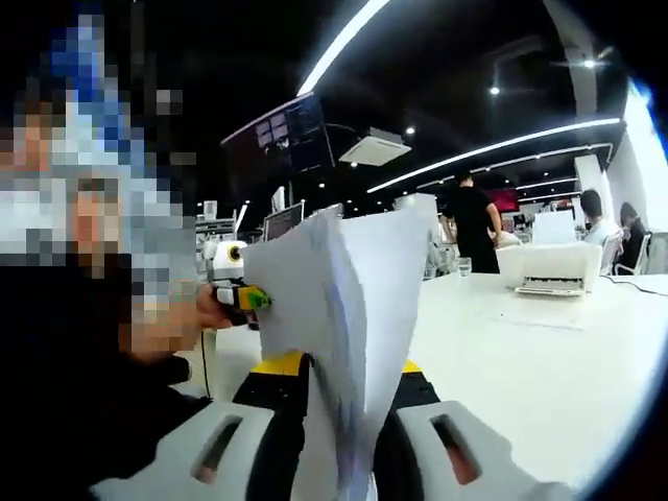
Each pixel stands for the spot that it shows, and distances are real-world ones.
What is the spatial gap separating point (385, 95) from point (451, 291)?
2.730 meters

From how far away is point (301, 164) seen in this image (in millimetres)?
832

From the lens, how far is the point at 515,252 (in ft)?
1.831

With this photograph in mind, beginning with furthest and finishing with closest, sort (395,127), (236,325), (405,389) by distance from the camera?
(395,127) > (236,325) > (405,389)

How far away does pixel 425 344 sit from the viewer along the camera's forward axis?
1.202 feet

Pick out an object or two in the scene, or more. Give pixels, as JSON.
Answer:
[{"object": "broad white worktop", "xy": [522, 355]}, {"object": "white printer", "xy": [548, 266]}]

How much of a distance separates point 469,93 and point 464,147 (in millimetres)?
1610

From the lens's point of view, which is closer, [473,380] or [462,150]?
[473,380]

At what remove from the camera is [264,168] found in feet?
2.958

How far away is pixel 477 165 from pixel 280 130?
16.840 feet

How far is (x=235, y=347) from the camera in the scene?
42.7 centimetres

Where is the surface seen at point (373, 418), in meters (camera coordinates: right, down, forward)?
(0.013, 0.057, 0.060)

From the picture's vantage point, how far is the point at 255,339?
0.471 meters

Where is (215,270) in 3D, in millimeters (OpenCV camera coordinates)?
(-185, 26, 306)

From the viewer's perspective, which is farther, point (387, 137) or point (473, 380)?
point (387, 137)

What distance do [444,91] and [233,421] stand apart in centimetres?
331.0

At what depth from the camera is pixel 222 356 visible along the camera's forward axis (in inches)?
14.79

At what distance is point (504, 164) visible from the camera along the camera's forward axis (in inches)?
141.60
